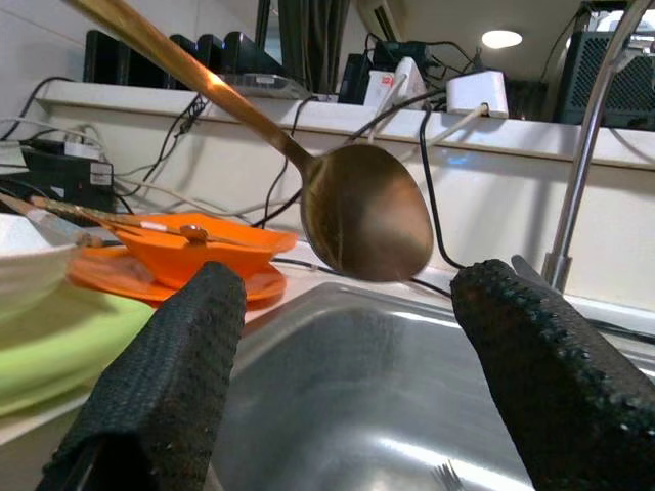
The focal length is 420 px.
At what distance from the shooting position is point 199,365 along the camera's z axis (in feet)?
0.227

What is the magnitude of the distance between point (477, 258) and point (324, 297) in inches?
8.73

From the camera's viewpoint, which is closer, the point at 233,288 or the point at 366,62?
the point at 233,288

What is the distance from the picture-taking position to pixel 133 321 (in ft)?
0.952

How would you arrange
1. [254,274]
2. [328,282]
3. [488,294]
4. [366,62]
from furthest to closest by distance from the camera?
[366,62] > [328,282] > [254,274] > [488,294]

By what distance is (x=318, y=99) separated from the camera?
2.018 ft

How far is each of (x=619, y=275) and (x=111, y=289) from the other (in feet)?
1.846

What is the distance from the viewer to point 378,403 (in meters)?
0.490

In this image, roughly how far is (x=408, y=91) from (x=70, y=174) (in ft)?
1.751

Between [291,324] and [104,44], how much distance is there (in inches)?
29.09

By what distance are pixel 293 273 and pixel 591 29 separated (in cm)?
55.3

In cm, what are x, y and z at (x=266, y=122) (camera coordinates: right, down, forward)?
(-3.3, -6.3, 21.9)

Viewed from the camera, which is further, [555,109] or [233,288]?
[555,109]

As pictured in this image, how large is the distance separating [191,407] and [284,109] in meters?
0.589

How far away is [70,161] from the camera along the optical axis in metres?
0.654

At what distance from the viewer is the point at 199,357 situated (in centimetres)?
7.0

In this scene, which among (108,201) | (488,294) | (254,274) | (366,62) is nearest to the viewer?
(488,294)

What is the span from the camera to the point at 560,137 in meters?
0.489

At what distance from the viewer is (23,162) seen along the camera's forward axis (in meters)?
0.644

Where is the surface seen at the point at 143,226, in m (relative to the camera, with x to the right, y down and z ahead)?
(-0.182, -0.015, 0.407)

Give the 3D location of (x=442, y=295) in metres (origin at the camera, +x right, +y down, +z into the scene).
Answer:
(0.154, 0.072, 0.561)

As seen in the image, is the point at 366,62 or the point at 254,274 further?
the point at 366,62

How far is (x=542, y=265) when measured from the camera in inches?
21.00
